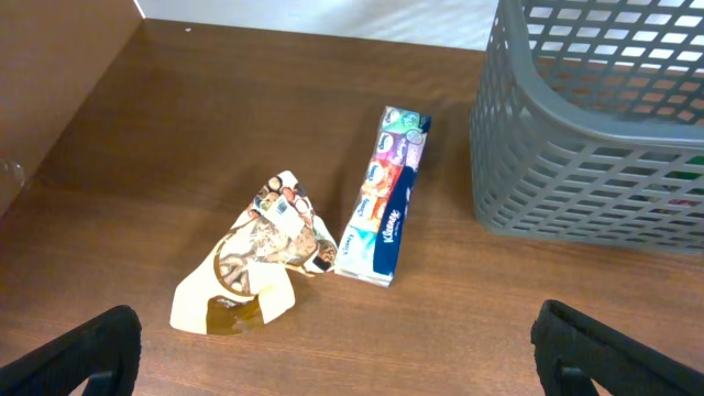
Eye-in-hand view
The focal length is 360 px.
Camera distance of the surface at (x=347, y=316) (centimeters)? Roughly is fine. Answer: approximately 45 centimeters
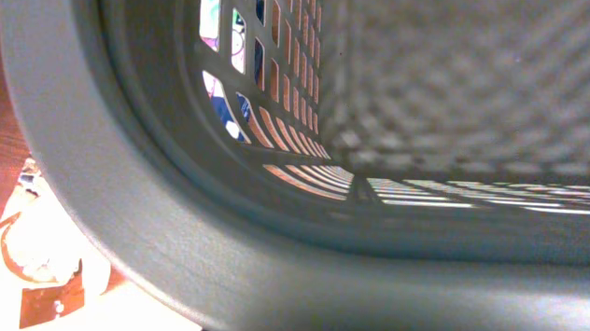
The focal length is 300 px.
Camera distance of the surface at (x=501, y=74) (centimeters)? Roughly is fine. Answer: approximately 27 centimeters
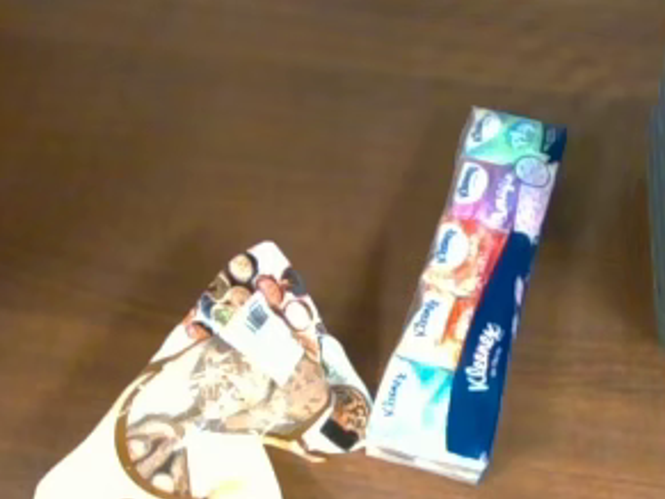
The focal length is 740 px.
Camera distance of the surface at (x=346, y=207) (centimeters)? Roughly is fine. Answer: approximately 58 centimeters
